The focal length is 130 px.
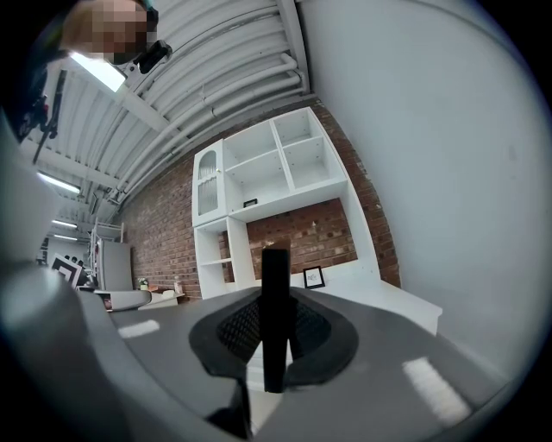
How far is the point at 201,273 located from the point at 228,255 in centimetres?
31.0

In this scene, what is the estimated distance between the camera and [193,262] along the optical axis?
3.627ft

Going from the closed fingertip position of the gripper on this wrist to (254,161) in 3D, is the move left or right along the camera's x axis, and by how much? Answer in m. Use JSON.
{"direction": "left", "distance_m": 0.134}

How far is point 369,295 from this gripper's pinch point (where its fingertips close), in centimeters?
49.7

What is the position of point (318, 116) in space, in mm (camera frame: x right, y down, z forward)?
(420, -1069, 1073)

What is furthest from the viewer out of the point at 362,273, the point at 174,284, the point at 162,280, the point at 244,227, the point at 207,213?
the point at 162,280

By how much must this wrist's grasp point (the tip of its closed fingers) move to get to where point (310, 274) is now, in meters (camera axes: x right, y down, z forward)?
(0.208, 0.260, 0.622)

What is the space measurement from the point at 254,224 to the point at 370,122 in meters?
1.087

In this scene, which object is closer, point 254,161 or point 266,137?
point 254,161

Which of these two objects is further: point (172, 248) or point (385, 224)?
point (172, 248)

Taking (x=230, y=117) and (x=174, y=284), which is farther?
(x=230, y=117)

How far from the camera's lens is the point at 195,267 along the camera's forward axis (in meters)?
1.090

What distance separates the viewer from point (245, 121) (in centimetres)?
130.4

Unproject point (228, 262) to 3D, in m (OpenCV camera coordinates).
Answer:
(-0.394, 0.336, 1.013)

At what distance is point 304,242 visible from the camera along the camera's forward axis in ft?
2.941

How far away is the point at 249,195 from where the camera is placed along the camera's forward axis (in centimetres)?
98.8

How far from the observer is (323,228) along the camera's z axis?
88.0 centimetres

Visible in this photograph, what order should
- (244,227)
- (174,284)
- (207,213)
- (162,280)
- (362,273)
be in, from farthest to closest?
(162,280), (174,284), (244,227), (207,213), (362,273)

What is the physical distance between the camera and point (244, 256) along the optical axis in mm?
794

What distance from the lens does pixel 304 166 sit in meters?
0.912

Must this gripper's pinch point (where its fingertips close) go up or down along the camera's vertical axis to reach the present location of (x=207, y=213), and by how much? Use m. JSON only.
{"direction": "up", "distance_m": 0.106}

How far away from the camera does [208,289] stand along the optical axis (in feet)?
2.396

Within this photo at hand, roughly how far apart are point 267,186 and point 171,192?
1383mm

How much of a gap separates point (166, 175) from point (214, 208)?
1562 millimetres

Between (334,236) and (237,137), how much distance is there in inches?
40.25

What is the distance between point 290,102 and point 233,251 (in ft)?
5.541

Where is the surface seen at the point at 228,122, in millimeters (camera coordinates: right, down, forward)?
(-587, -1201, 1293)
